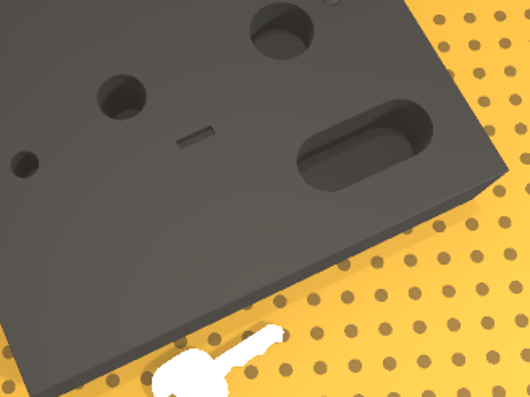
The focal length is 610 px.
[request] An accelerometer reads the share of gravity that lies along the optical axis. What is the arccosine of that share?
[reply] Around 19 degrees.
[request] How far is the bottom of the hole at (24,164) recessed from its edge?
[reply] Around 0.7 inches.
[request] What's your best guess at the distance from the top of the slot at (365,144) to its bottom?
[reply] Around 1.0 inches.
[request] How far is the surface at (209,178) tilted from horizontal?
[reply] Around 0 degrees.
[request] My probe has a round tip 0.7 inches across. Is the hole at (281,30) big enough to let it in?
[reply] Yep.
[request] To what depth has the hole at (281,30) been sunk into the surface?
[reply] Around 0.7 inches.
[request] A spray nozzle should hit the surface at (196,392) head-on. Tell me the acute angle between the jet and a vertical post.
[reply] Around 0 degrees.
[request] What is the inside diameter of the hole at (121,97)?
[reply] Around 0.8 inches.
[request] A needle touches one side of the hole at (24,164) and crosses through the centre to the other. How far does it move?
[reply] Around 0.4 inches.
